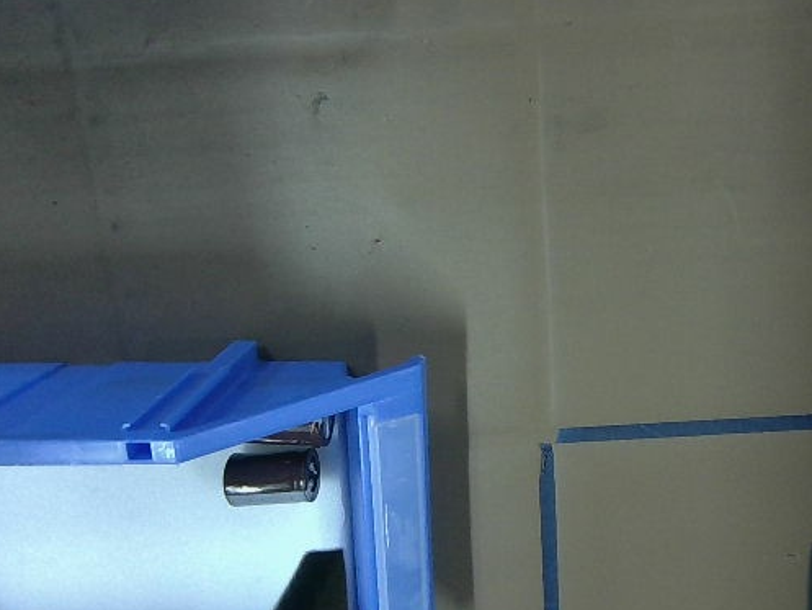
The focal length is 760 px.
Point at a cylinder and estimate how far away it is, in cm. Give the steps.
Position in the image: (280, 478)
Opposite edges: (225, 481), (319, 474)
Apparent span = sqrt((319 - 225)**2 + (481 - 474)**2) = 94 px
Physical span ~ 5.1 cm
Distance from the camera = focal length * physical span / apparent span = 760 * 5.1 / 94 = 41.2 cm
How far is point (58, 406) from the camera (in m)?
0.374
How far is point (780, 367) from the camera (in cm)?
46.0
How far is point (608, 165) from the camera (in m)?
0.428
